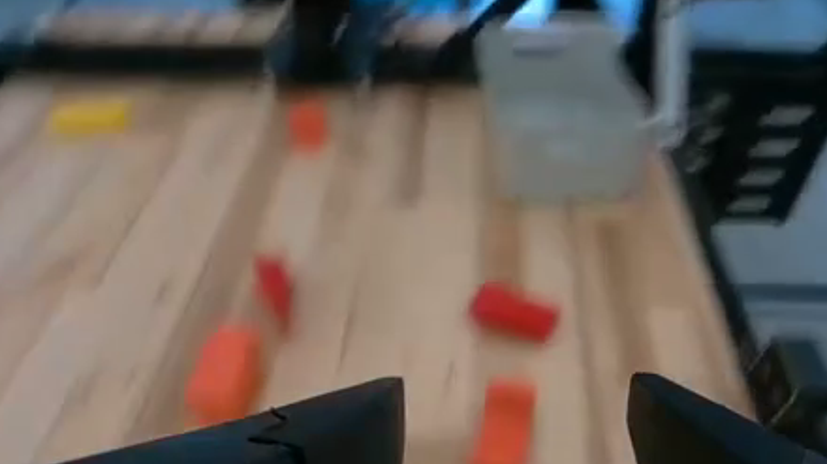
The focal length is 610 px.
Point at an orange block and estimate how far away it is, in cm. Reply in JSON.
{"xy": [226, 376], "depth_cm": 38.4}
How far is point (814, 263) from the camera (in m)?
1.820
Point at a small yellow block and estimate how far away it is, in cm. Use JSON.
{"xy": [102, 115], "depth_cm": 62.4}
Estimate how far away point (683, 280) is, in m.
0.491
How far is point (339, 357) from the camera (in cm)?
43.3
